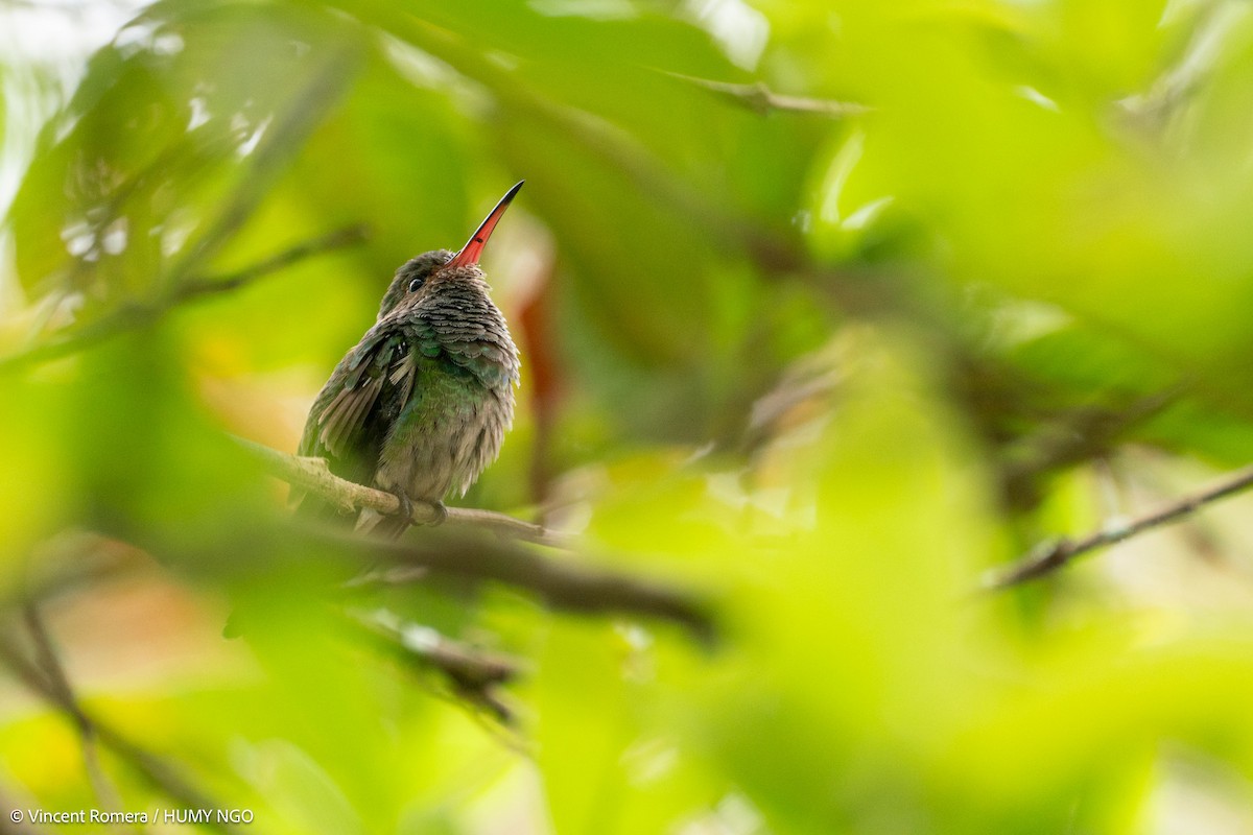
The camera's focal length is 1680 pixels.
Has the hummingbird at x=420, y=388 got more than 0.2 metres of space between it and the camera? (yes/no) Yes
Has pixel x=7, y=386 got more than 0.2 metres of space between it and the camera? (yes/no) No
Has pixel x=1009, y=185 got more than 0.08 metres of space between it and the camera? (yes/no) Yes
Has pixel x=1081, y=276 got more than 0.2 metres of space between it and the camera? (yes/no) No
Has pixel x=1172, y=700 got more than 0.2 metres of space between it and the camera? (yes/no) No
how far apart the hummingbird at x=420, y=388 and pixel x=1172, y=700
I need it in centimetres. It comes to 20.0 centimetres.
